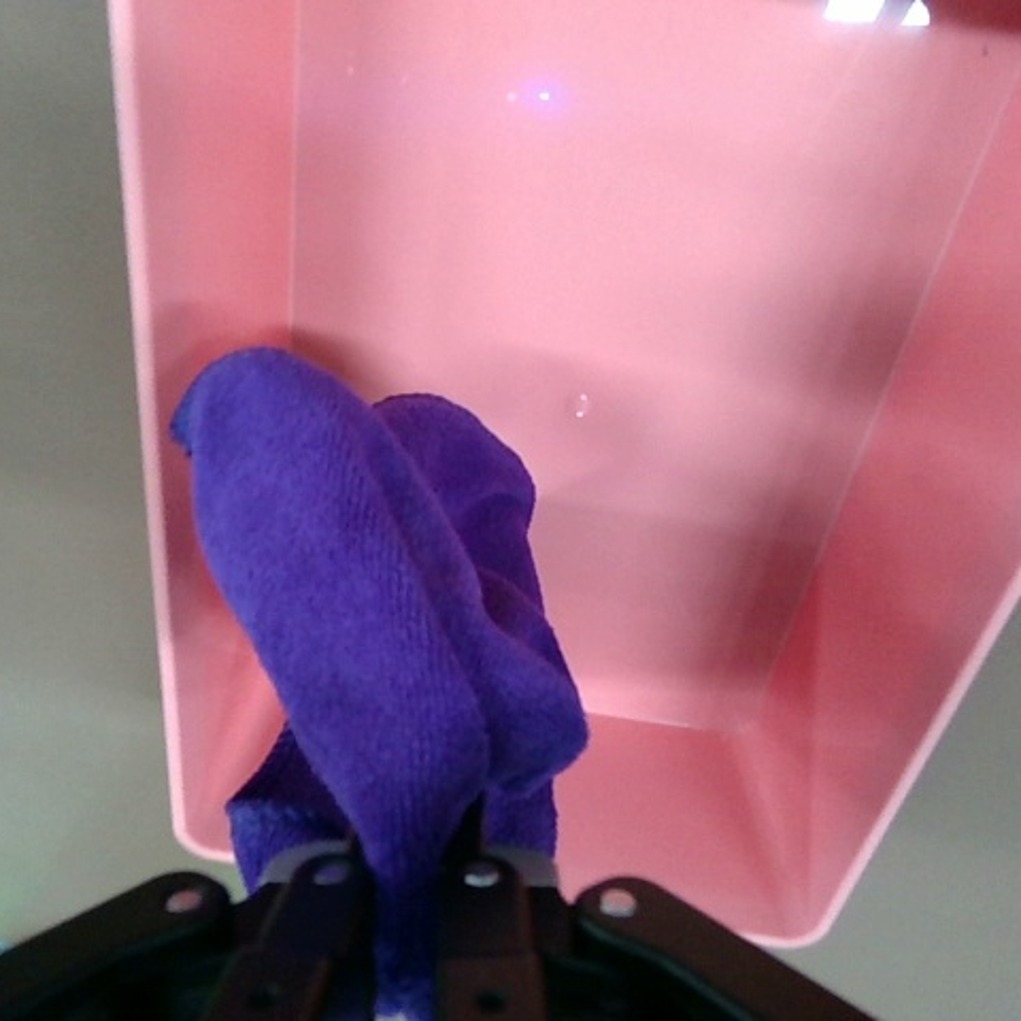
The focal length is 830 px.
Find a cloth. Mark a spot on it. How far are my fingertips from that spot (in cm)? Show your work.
Where the fingertips would meet: at (431, 813), depth ≈ 16.4 cm
Cloth: at (364, 530), depth ≈ 13.1 cm
Forward = object depth - fingertip depth = 13.1 - 16.4 = -3.3 cm
Right of the fingertips ≈ -0.8 cm
Down from the fingertips ≈ -5.7 cm
Total distance = sqrt(forward^2 + right^2 + down^2) = sqrt((-3.3)^2 + (-0.8)^2 + (-5.7)^2) = 6.6 cm
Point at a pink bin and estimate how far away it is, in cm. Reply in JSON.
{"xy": [790, 277], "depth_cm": 28.2}
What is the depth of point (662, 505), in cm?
33.0
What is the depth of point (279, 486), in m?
0.13
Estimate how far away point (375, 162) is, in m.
0.27
